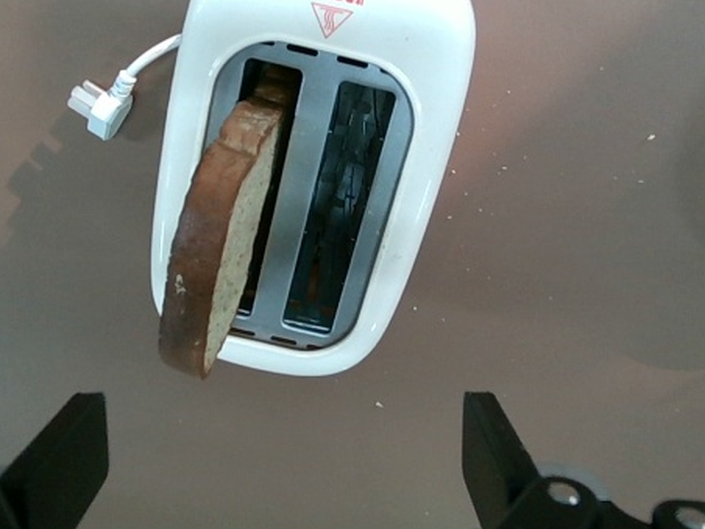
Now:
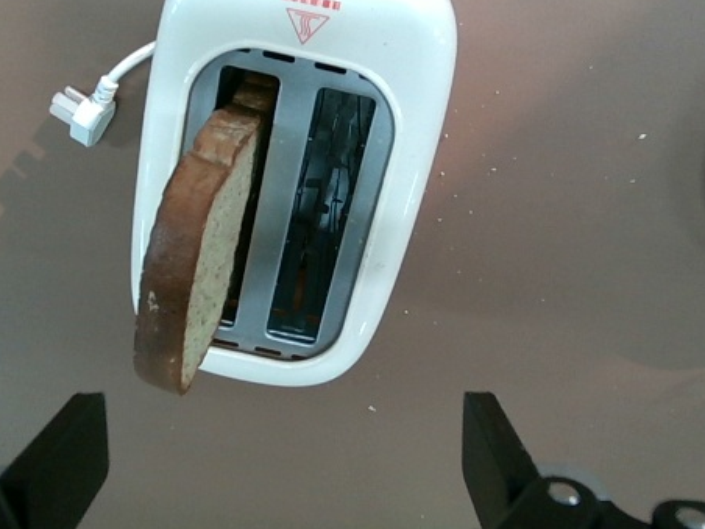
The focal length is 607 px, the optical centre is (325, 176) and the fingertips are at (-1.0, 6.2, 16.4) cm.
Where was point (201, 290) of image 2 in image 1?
[225, 276]
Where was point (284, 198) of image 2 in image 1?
[304, 190]
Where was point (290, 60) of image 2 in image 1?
[314, 53]
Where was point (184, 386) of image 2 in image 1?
[206, 370]
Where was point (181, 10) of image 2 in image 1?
[208, 3]
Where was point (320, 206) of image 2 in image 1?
[334, 201]
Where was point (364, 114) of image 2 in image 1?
[379, 111]
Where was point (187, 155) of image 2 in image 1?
[214, 143]
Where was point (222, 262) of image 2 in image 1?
[243, 251]
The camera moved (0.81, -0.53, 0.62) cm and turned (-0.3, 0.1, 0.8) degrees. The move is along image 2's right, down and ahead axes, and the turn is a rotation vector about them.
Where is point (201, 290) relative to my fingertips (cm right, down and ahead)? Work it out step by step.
Match in image 1: (225, 276)
Lens distortion: small
Corrected for the turn = (225, 276) rotated by (0.3, -0.1, -0.8) degrees = (225, 274)
Shift in x = 225 - 201 = 24 px
Pixels from centre = 225 - 325 = -100 px
Depth = (focal length * move right - pixels from centre * move ahead) / shift = (607 * 0.81 - (-100) * 0.62) / 24 = (491.67 - (-62)) / 24 = 553.67 / 24 = 23.1 cm
Right of the camera = (x - centre x) * depth / focal length = (201 - 325) * 23.1 / 607 = -4.7 cm
Down from the camera = (y - centre y) * depth / focal length = (290 - 176) * 23.1 / 607 = 4.3 cm
From the fingertips = (right, down, depth) - fingertips = (-4.7, 4.3, 23.1) - (-1.0, 6.2, 16.4) = (-3.7, -1.9, 6.7) cm
Would the fingertips close on that exact spot? no
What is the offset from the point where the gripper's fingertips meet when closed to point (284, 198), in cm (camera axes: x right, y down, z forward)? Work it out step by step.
Match in image 1: (304, 190)
Lens distortion: small
Corrected for the turn = (304, 190) rotated by (0.3, -0.1, -0.8) degrees = (303, 187)
Shift in x = 303 - 284 = 19 px
Pixels from centre = 303 - 325 = -22 px
Depth = (focal length * move right - pixels from centre * move ahead) / shift = (607 * 0.81 - (-22) * 0.62) / 19 = (491.67 - (-13.64)) / 19 = 505.31 / 19 = 26.6 cm
Right of the camera = (x - centre x) * depth / focal length = (284 - 325) * 26.6 / 607 = -1.8 cm
Down from the camera = (y - centre y) * depth / focal length = (198 - 176) * 26.6 / 607 = 1.0 cm
From the fingertips = (right, down, depth) - fingertips = (-1.8, 1.0, 26.6) - (-1.0, 6.2, 16.4) = (-0.8, -5.2, 10.2) cm
Would the fingertips close on that exact spot? no
